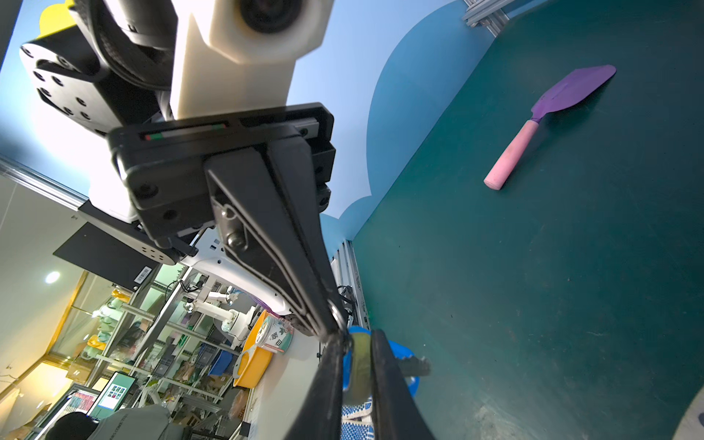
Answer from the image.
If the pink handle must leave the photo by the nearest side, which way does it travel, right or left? right
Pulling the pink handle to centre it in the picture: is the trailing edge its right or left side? right
